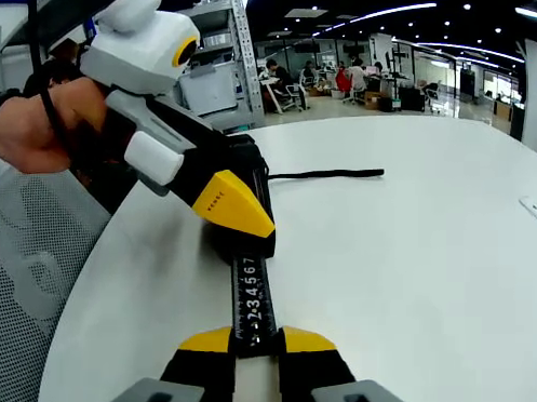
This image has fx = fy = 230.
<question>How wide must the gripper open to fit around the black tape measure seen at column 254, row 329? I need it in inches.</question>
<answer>0.8 inches</answer>
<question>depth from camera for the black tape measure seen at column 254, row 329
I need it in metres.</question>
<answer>0.113 metres</answer>
